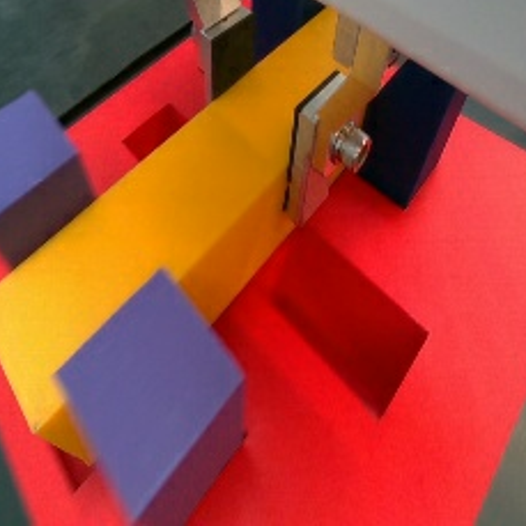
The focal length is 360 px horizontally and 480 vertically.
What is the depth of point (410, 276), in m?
0.148
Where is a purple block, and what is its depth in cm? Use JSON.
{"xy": [155, 393], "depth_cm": 8.1}
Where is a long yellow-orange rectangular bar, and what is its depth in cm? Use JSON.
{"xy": [203, 207], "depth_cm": 11.3}
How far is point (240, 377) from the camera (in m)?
0.082
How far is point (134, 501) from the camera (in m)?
0.070
